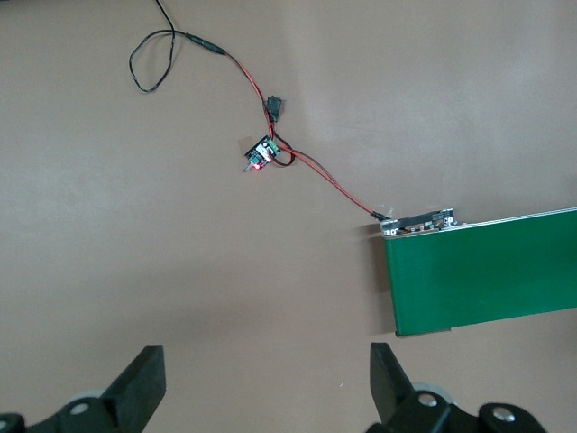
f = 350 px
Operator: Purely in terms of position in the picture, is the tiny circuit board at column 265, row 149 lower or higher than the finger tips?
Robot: Higher.
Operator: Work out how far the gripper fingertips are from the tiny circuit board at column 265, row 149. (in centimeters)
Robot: Roughly 43.4 cm.
